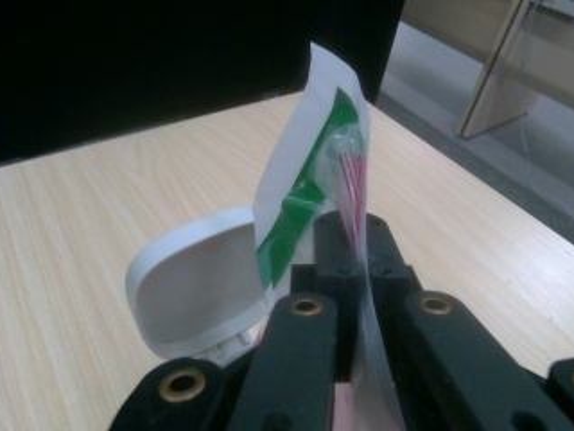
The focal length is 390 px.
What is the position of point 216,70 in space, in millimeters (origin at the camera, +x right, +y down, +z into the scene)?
(-146, -301, 820)

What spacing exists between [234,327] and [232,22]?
0.744m

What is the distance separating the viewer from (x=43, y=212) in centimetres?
39.2

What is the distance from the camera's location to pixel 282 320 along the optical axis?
66 millimetres

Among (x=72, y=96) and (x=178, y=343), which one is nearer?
(x=178, y=343)

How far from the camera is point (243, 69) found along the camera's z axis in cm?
87.1

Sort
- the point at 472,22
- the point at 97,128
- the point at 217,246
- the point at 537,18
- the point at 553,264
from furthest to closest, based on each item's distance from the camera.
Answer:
the point at 472,22
the point at 537,18
the point at 97,128
the point at 553,264
the point at 217,246

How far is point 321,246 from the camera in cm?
9.0

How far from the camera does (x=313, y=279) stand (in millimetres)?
84

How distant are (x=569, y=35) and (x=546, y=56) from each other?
4.15 inches

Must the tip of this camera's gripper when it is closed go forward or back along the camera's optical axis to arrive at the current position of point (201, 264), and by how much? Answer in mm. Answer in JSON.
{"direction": "forward", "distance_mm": 47}

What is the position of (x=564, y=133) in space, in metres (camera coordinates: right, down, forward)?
(1.503, -0.443, 2.017)

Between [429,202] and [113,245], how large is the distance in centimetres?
34.1

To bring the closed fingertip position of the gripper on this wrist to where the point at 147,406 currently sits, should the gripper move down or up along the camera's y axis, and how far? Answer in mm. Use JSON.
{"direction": "down", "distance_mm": 19}

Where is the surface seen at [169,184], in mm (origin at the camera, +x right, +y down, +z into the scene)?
(-128, -34, 434)

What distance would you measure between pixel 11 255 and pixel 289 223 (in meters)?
0.327

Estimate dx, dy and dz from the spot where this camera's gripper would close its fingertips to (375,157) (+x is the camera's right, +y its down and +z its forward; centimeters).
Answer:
(10.1, -8.3, 39.3)

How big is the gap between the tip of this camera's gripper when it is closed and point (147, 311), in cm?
9.0

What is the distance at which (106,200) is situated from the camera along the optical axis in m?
0.409

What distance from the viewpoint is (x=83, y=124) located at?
705 millimetres

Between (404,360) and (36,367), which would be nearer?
(404,360)

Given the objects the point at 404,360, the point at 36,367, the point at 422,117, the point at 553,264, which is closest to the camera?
the point at 404,360

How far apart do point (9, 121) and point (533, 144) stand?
83.91 inches

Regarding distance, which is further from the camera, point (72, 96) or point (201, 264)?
point (72, 96)

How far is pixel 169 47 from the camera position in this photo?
2.380 ft

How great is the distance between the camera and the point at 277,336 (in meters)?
0.062

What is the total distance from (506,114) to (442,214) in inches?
72.79
